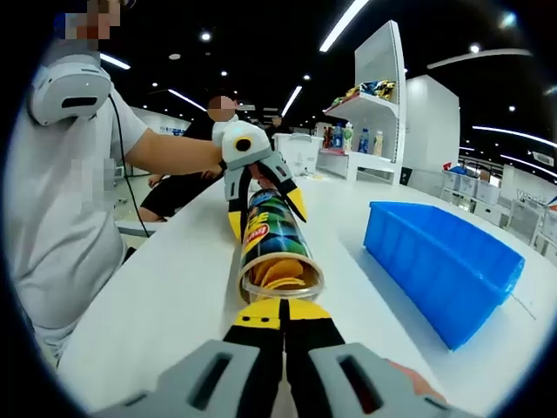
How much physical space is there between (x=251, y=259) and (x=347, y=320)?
105 mm

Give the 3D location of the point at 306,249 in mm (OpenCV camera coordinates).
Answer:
(15, 33, 146)

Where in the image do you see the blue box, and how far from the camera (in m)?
[439, 256], 0.121 m

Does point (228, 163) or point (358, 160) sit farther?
point (358, 160)

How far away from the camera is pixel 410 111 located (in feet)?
7.086

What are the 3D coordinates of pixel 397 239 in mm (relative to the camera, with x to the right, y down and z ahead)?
(132, 36, 192)

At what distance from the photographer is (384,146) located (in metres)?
1.049

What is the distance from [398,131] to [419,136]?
187.6 centimetres

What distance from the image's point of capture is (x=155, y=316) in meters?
0.113

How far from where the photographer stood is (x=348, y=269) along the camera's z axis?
21.8 centimetres

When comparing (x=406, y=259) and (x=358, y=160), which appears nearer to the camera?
(x=406, y=259)

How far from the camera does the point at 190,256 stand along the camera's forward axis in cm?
21.6

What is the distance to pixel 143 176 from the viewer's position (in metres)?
4.792

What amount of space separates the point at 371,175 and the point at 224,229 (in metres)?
1.459

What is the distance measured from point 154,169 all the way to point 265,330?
1.403 ft

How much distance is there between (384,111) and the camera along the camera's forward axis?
3.097 ft

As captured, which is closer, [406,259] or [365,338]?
[365,338]

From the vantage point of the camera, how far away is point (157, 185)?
1029 millimetres
